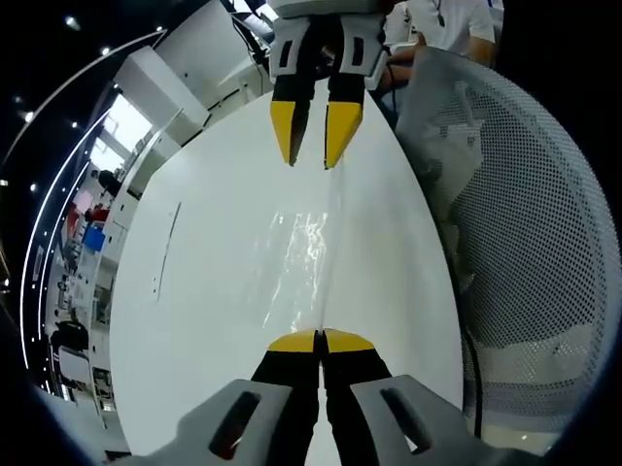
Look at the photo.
- Tell me the distance from the viewpoint to the spot at column 291, row 328. Answer in cm.
- It's roughly 23.5 cm from the lens.
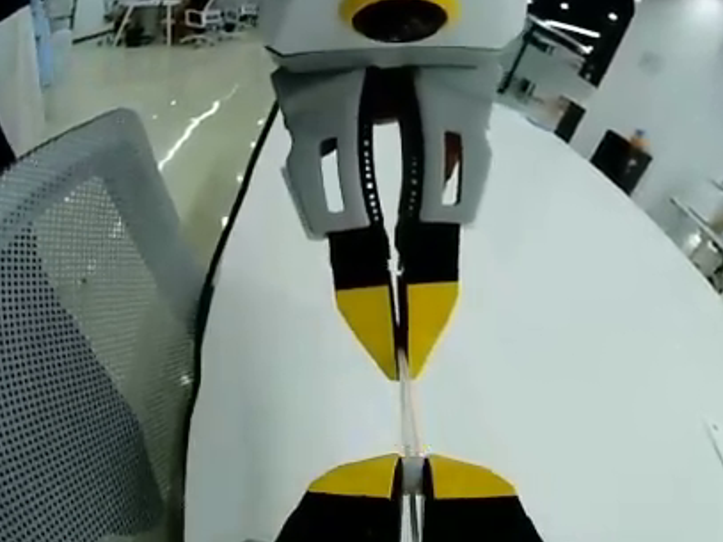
- Tell me the distance from the viewpoint to the spot at column 157, row 38. Answer in cm.
- It's roughly 387.3 cm from the lens.
